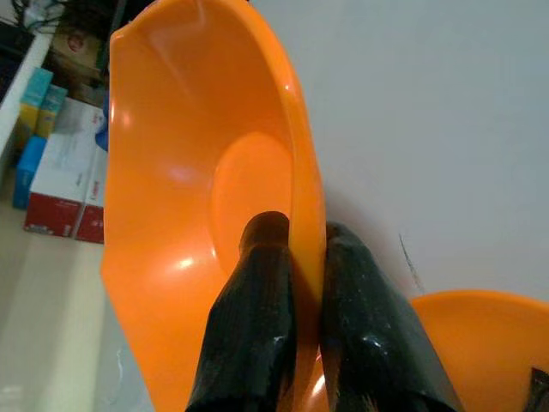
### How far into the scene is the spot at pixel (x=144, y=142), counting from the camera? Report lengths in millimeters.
around 216 millimeters

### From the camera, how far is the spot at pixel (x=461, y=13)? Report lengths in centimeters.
around 18.9 centimeters

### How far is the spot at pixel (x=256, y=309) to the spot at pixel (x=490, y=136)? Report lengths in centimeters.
around 15.3 centimeters

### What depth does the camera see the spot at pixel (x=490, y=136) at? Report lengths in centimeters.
around 16.1 centimeters

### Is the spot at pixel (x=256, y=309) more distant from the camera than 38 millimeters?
yes

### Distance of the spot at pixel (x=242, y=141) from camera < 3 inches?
no

